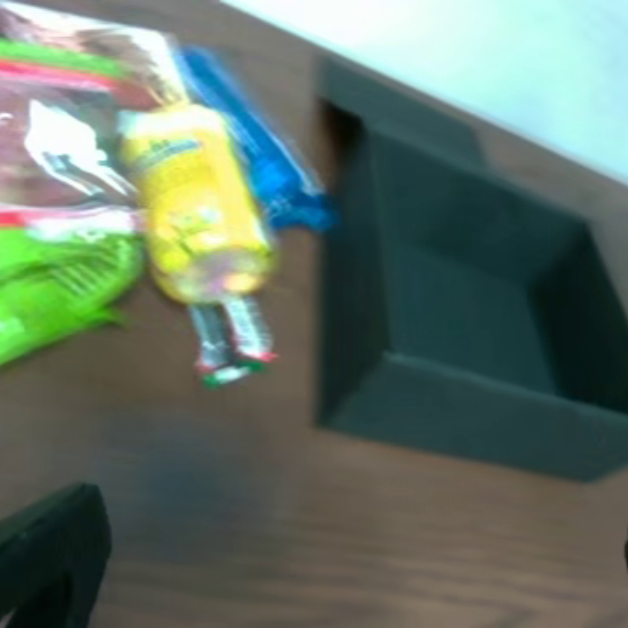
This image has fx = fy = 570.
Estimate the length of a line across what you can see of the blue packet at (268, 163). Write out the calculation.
Actual size: about 15.1 cm
Endpoints: (198, 47), (308, 227)
Size in the image = sqrt((308 - 198)^2 + (227 - 47)^2) = 211 px
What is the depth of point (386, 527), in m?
0.291
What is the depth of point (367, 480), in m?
0.301
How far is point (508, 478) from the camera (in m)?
0.351
